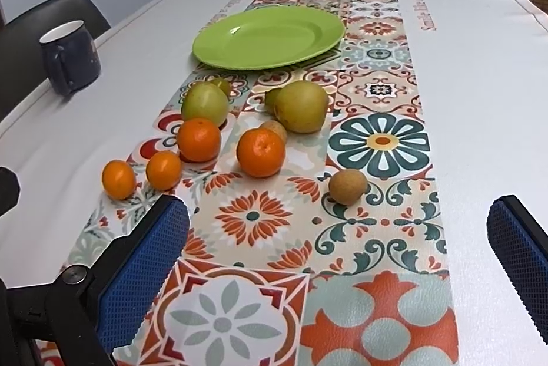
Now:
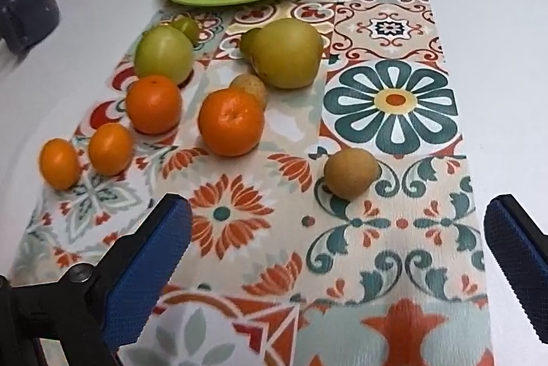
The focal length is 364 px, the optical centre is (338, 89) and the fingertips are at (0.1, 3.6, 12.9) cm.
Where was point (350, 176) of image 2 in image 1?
[347, 187]
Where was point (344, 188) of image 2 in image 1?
[342, 196]
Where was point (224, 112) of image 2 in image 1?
[257, 143]
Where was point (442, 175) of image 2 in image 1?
[416, 191]
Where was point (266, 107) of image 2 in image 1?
[286, 145]
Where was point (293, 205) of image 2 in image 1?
[306, 211]
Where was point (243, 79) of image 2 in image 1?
[268, 124]
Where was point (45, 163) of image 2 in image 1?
[107, 179]
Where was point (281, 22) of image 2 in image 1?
[295, 84]
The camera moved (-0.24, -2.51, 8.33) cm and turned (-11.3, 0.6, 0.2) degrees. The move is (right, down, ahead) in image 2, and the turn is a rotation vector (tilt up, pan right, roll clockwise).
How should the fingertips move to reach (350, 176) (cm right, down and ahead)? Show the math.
In image 1: (347, 187)
Lens distortion: small
With the camera's turn undone = (347, 187) rotated by (11.3, -0.6, -0.2) degrees = (343, 113)
Shift in y = 113 − 176 = -63 px
Pixels from centre = 113 − 89 = 24 px
Depth = (focal length × move down − pixels from centre × move ahead) / shift = (364 × (-2.51) − 24 × 8.33) / (-63) = (-913.64 − 199.92) / (-63) = -1113.56 / (-63) = 17.7 cm
Right of the camera = (x − centre x) × depth / focal length = (350 − 338) × 17.7 / 364 = 0.6 cm
Down from the camera = (y − centre y) × depth / focal length = (176 − 89) × 17.7 / 364 = 4.2 cm
Offset = (right, down, depth) − fingertips = (0.6, 4.2, 17.7) − (0.1, 3.6, 12.9) = (0.5, 0.6, 4.8) cm
If I closed now, would that point be between the fingertips? no
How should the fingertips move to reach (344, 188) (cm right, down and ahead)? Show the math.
In image 1: (342, 196)
Lens distortion: small
With the camera's turn undone = (342, 196) rotated by (11.3, -0.6, -0.2) degrees = (338, 121)
Shift in y = 121 − 188 = -67 px
Pixels from centre = 121 − 89 = 32 px
Depth = (focal length × move down − pixels from centre × move ahead) / shift = (364 × (-2.51) − 32 × 8.33) / (-67) = (-913.64 − 266.56) / (-67) = -1180.2 / (-67) = 17.6 cm
Right of the camera = (x − centre x) × depth / focal length = (344 − 338) × 17.6 / 364 = 0.3 cm
Down from the camera = (y − centre y) × depth / focal length = (188 − 89) × 17.6 / 364 = 4.8 cm
Offset = (right, down, depth) − fingertips = (0.3, 4.8, 17.6) − (0.1, 3.6, 12.9) = (0.2, 1.2, 4.7) cm
If I closed now, would that point be between the fingertips? no
